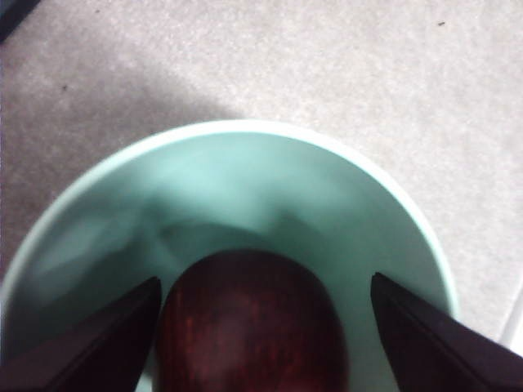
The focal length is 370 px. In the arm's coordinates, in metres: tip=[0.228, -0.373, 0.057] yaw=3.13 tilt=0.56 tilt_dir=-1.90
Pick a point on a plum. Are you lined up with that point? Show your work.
Plum: pixel (254, 322)
Spot straight below the gripper: (270, 285)
Error right in the picture ≈ -0.010 m
Error up in the picture ≈ -0.007 m
Picture right, in the arm's axes = (cos(yaw), sin(yaw)) = (cos(3.13), sin(3.13)) = (-1.000, 0.012)
Picture up, in the arm's axes = (-sin(yaw), cos(yaw)) = (-0.012, -1.000)
Move = error right · picture right + error up · picture up = -0.010 · (-1.000, 0.012) + (-0.007) · (-0.012, -1.000) = (0.010, 0.007) m
New position = tip + move = (0.228, -0.373) + (0.010, 0.007) = (0.238, -0.366) m
Distance to move = √(0.010² + 0.007²) = 0.012 m
Lined up (within 0.02 m)? 0.012 < 0.02, so yes
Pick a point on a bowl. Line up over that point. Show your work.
Bowl: pixel (246, 175)
Spot straight below the gripper: (270, 285)
Error right in the picture ≈ -0.007 m
Error up in the picture ≈ 0.039 m
Picture right, in the arm's axes = (cos(yaw), sin(yaw)) = (cos(3.13), sin(3.13)) = (-1.000, 0.012)
Picture up, in the arm's axes = (-sin(yaw), cos(yaw)) = (-0.012, -1.000)
Move = error right · picture right + error up · picture up = -0.007 · (-1.000, 0.012) + 0.039 · (-0.012, -1.000) = (0.007, -0.039) m
New position = tip + move = (0.228, -0.373) + (0.007, -0.039) = (0.235, -0.412) m
Distance to move = √(0.007² + (-0.039)²) = 0.040 m
Lined up to begin with (within 0.02 m)? 0.040 ≥ 0.02, so no
